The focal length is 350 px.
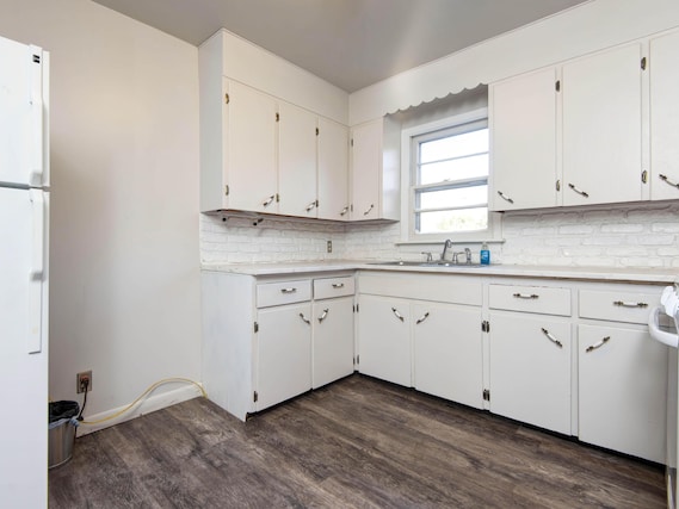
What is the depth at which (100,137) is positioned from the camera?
201 centimetres

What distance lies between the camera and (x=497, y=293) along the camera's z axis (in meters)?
2.16

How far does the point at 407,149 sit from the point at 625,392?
237 centimetres

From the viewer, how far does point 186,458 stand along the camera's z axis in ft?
5.67

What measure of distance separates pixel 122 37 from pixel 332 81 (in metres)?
1.61

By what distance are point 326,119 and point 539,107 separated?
162cm

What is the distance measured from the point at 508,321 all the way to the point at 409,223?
54.3 inches

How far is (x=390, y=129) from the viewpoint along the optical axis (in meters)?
3.19

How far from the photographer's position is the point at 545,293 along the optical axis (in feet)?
6.55

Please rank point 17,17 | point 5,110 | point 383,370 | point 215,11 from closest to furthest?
point 5,110
point 17,17
point 215,11
point 383,370

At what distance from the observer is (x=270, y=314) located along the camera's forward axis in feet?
7.23

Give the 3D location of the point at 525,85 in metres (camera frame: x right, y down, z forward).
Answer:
(1.22, -1.11, 2.34)

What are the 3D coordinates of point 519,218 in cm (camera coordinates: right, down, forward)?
(132, -26, 262)

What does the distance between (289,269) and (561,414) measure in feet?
5.68

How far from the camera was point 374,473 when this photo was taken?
1.64 metres

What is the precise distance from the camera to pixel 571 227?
2.41 metres

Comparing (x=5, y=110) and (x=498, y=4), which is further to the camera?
(x=498, y=4)

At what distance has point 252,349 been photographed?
2.11 metres

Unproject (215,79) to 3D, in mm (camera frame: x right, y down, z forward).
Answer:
(-853, -1202, 2346)

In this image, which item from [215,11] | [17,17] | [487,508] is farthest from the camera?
[215,11]

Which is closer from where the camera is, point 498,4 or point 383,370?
point 498,4

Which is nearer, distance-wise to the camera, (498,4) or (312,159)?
(498,4)

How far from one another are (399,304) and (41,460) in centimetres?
209
